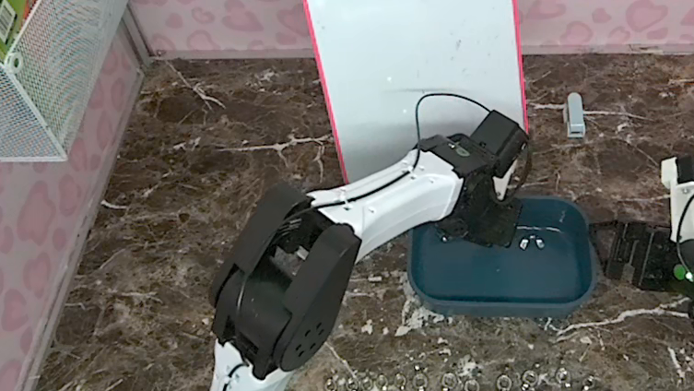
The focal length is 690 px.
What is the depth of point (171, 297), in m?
0.944
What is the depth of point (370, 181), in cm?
64.2
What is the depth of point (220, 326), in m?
0.573
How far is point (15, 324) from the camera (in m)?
0.919
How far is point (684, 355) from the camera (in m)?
0.887
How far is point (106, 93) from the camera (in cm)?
116.6
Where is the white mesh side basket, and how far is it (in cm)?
(31, 104), 74.2 cm
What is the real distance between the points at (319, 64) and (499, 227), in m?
0.315
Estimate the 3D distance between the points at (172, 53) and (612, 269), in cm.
91.0
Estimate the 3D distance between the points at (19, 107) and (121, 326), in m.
0.338
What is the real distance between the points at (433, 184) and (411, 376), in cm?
32.6
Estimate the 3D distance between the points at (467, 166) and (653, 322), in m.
0.393
